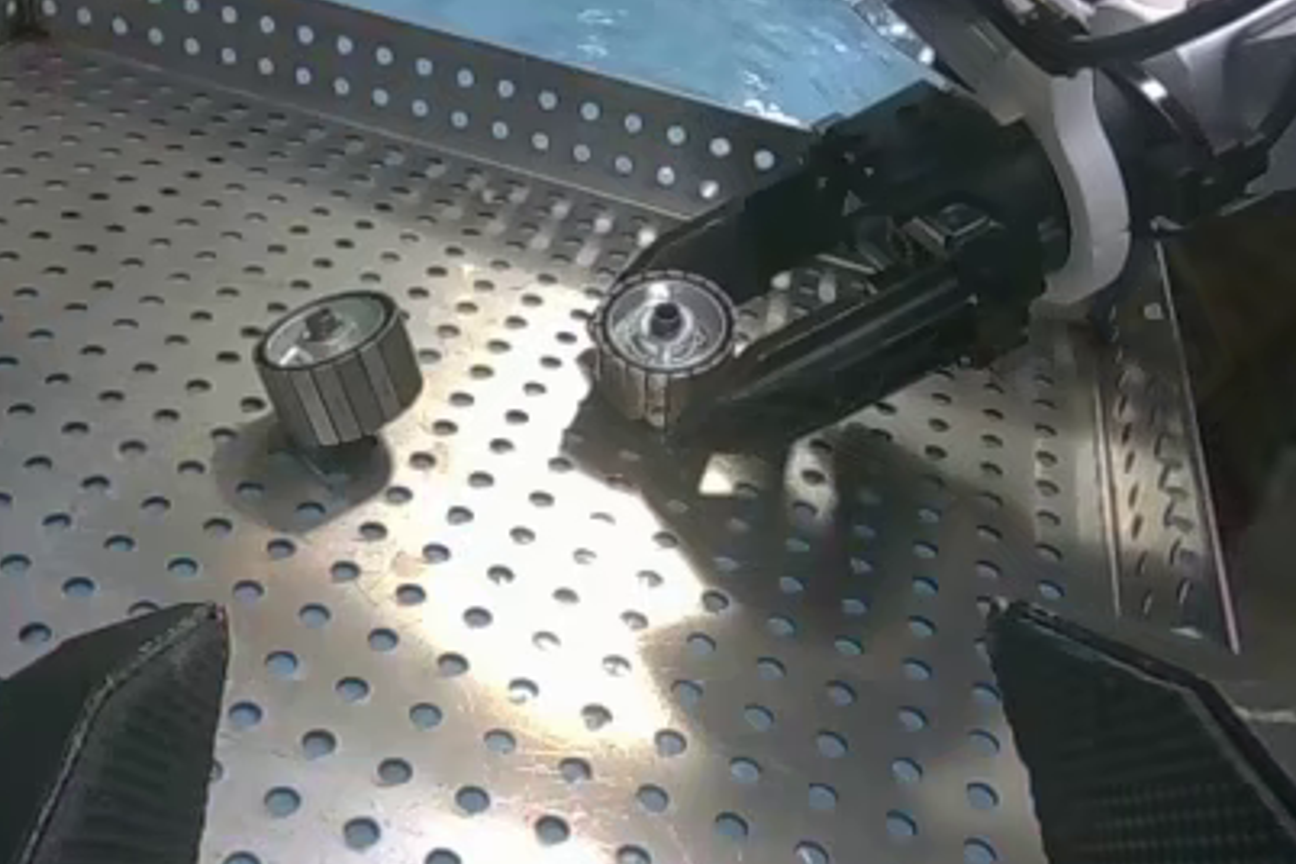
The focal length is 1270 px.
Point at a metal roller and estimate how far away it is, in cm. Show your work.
Position in the image: (340, 378)
Edge pixels: (271, 400), (406, 340)
Apparent span = sqrt((406 - 271)^2 + (400 - 340)^2) = 148 px
True span: about 3.3 cm
Distance from the camera = focal length * true span / apparent span = 1270 * 3.3 / 148 = 28.3 cm
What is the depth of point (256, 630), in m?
0.25
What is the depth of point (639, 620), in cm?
26.5
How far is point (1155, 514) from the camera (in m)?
0.29
